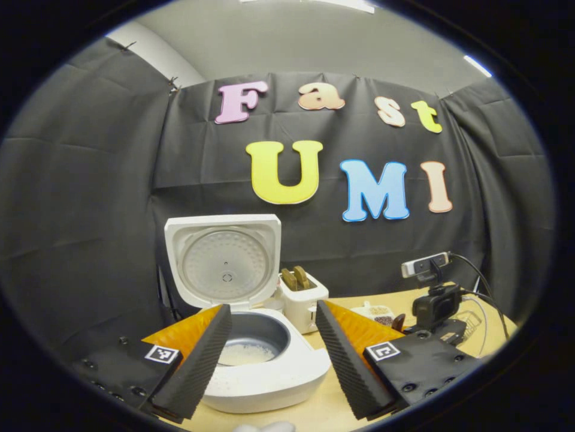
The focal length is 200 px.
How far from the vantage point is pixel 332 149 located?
2.849 feet

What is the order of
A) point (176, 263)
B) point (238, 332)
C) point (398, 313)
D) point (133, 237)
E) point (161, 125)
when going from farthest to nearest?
point (161, 125)
point (133, 237)
point (398, 313)
point (238, 332)
point (176, 263)

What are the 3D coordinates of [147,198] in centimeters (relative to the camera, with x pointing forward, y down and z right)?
(77.1, -10.6, -69.8)

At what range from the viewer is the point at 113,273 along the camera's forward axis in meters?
0.512

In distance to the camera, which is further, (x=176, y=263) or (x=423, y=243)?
(x=423, y=243)

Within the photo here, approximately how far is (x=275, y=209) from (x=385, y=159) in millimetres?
644

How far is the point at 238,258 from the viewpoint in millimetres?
420

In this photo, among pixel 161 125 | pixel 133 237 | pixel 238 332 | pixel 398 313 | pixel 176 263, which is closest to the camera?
pixel 176 263

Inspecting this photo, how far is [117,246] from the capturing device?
0.564 meters

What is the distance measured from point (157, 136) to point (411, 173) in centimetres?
142.3

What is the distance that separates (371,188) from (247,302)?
2.565 feet

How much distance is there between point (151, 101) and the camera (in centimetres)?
69.4

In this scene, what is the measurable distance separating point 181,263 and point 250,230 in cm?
17.7

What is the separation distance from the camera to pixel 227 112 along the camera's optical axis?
0.874m

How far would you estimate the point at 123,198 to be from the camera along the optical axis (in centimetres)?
61.4

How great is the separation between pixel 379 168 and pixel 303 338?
895 millimetres

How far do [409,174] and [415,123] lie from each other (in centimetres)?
41.7

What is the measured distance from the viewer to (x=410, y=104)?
2.794 feet

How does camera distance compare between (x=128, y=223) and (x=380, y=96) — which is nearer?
(x=128, y=223)

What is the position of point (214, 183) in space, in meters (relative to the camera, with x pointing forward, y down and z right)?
(0.856, -0.176, -0.349)

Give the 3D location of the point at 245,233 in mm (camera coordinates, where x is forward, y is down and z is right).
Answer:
(403, 42, -89)

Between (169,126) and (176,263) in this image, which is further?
(169,126)

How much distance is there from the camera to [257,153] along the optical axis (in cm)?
85.9
